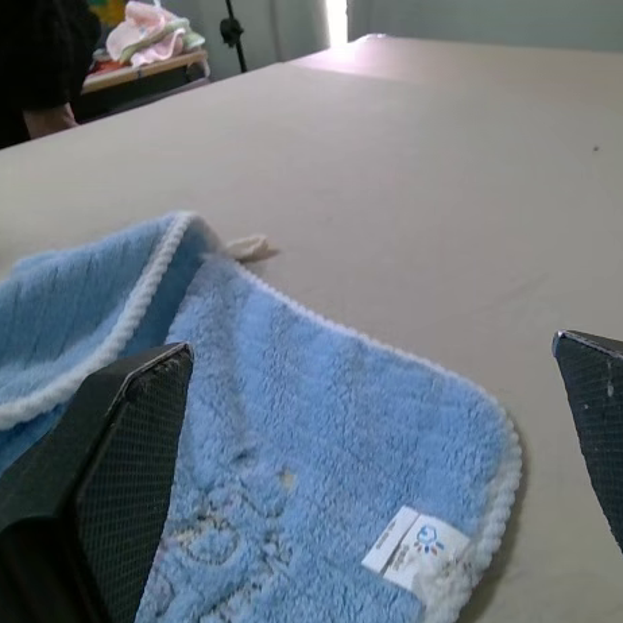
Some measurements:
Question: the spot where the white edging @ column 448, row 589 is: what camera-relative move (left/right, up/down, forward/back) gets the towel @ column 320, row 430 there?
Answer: right by 3.5 cm, down by 3.2 cm, back by 5.5 cm

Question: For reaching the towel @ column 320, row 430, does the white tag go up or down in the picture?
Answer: up

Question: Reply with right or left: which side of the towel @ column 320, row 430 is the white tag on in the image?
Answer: right

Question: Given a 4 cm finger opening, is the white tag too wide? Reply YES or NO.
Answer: NO

